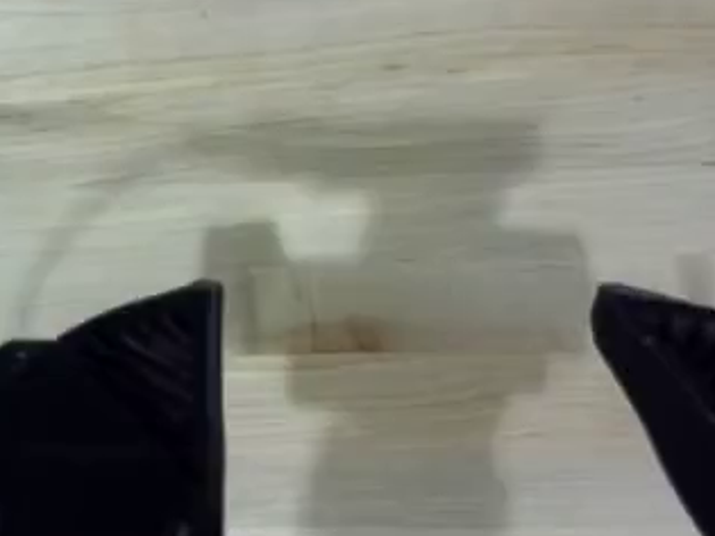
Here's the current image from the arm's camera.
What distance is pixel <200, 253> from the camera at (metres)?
0.431
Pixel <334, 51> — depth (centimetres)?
43.4
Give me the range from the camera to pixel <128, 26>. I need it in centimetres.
42.6
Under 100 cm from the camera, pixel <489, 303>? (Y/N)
Y.
